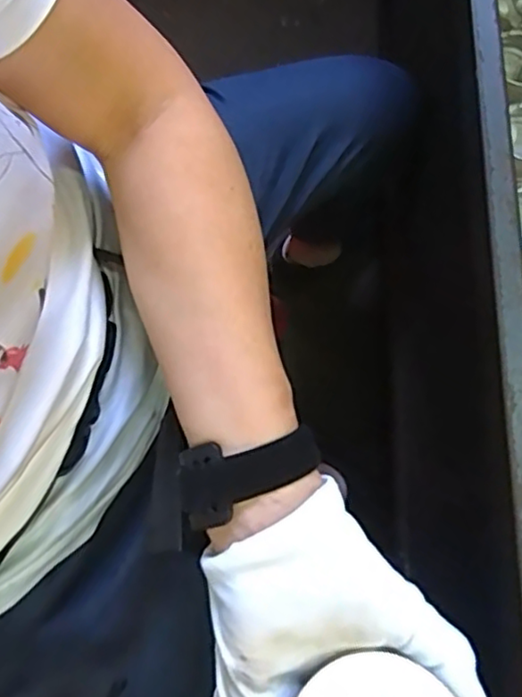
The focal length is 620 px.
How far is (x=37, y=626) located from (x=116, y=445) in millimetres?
118

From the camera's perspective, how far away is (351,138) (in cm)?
54.2

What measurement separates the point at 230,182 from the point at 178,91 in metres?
0.055

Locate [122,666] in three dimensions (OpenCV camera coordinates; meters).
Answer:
(-0.089, 0.196, 0.486)

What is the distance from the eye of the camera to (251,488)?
0.318 meters

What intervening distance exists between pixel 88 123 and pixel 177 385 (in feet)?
0.443

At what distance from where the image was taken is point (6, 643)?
1.423ft

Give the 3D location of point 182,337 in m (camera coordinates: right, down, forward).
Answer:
(-0.038, -0.010, 0.317)

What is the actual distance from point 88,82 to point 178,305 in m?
0.115

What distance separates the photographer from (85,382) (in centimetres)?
34.5

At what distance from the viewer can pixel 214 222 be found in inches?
12.24

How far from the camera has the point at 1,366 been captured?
0.859ft

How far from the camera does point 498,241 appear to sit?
0.379 metres

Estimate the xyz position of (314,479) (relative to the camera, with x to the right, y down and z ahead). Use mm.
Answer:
(27, 57, 330)

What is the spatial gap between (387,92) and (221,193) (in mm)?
303

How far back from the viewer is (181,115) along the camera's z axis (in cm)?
30.4

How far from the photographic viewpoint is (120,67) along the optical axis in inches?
10.93
